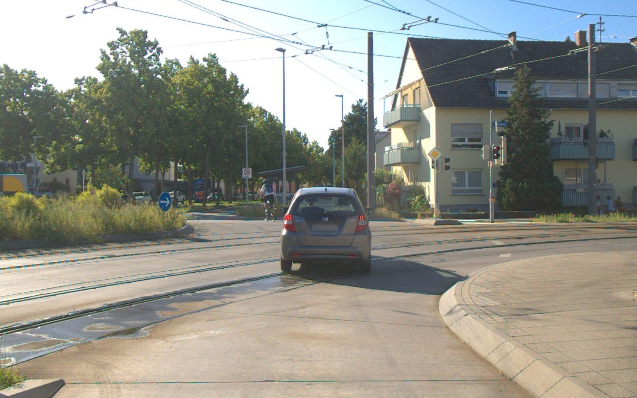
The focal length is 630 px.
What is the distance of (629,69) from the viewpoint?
4507 centimetres

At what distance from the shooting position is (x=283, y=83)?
34.1m

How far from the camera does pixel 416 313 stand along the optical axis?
805 centimetres

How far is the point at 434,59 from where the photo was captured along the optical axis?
43.6m

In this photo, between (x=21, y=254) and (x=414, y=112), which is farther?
(x=414, y=112)

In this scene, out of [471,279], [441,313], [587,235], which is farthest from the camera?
[587,235]

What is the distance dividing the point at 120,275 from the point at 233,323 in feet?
14.4

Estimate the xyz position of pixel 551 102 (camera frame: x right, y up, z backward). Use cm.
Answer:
(1503, 595, -4098)

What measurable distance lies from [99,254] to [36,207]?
4.02 metres

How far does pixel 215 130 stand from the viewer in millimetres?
59151

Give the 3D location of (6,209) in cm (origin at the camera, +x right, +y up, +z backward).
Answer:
(-820, -28, -1640)

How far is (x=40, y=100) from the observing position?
48466 millimetres

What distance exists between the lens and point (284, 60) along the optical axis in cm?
3399

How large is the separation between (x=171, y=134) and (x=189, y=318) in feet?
142

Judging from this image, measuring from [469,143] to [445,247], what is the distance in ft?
83.0

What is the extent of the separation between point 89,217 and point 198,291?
410 inches

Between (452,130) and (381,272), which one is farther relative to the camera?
(452,130)

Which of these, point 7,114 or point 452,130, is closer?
point 452,130

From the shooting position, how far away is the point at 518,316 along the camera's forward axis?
7.02 metres

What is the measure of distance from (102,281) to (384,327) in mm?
5501

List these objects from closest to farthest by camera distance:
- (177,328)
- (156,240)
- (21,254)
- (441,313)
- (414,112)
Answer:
(177,328) → (441,313) → (21,254) → (156,240) → (414,112)

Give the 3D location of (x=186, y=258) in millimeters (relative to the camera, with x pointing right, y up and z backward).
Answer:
(-2861, -1238, -13665)

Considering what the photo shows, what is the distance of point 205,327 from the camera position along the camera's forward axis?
713 centimetres
